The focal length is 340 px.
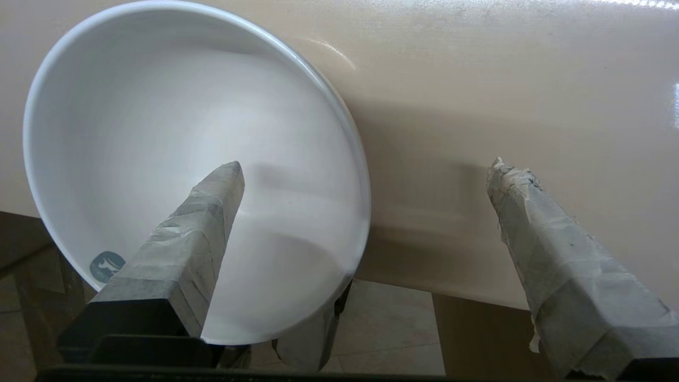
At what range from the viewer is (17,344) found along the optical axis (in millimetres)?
1577

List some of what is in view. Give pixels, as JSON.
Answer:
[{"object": "dish", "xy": [175, 175]}]

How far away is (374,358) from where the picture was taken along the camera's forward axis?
1.417 metres

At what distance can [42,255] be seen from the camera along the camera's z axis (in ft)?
4.578

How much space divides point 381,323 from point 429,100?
4.362 ft

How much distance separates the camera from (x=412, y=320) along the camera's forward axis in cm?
133.0

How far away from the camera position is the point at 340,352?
142.7 centimetres

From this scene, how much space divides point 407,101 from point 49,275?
183.4 cm

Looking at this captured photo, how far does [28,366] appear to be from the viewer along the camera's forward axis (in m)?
1.609

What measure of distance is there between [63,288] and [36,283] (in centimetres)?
11.7

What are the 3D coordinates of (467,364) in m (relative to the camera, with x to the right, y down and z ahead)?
(0.180, 0.243, 0.491)

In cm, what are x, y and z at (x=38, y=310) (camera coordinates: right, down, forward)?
(-131.8, 50.5, 149.6)

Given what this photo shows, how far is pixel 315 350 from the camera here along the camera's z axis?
1.105 meters

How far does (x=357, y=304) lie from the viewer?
52.60 inches
